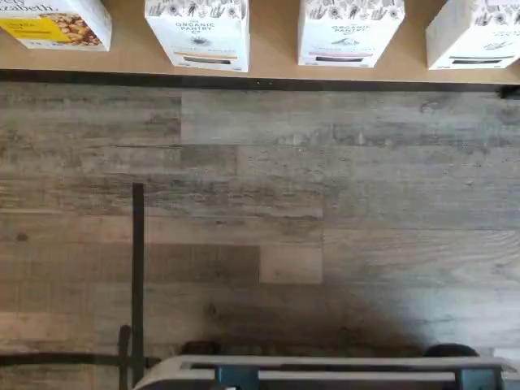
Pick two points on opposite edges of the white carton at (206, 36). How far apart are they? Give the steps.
Real size: about 12.5 cm
Endpoints: (156, 36), (249, 36)
Apparent size = 249 - 156 = 93 px
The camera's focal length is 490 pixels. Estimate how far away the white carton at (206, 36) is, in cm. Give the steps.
Depth = focal length * real size / apparent size = 490 * 12.5 / 93 = 65.9 cm
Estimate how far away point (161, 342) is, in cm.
82.9
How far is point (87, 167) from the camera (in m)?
0.848
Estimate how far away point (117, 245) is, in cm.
84.0
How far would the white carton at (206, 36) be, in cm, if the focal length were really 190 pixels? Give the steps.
Depth = focal length * real size / apparent size = 190 * 12.5 / 93 = 25.5 cm
